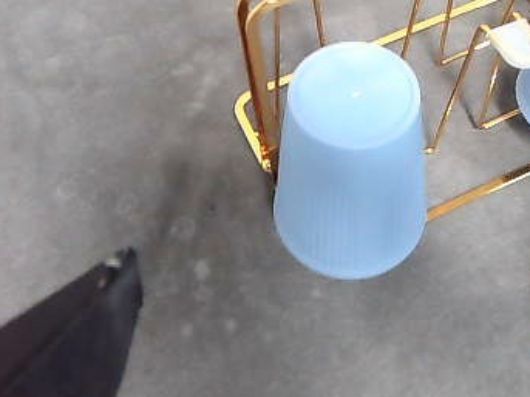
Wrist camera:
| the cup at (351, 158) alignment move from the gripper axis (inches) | 0.1 to the right, 1.9 down |
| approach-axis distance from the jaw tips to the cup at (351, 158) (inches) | 5.8 |
